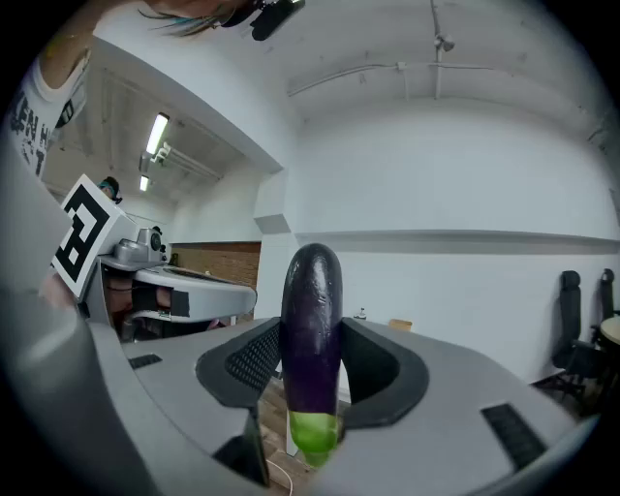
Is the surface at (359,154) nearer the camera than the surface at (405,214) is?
Nope
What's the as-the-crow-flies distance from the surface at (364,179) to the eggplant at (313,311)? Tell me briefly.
I get 1.5 m.
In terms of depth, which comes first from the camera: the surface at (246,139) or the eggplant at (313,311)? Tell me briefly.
Going with the eggplant at (313,311).
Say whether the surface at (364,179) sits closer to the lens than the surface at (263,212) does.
Yep
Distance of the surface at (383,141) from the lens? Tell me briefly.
Roughly 1.3 m from the viewpoint.
